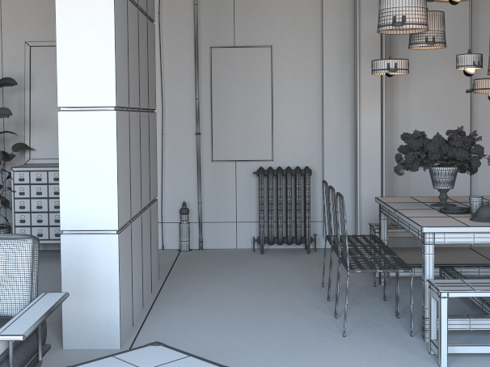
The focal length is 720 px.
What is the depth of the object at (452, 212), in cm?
545.5
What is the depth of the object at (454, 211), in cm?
546.1
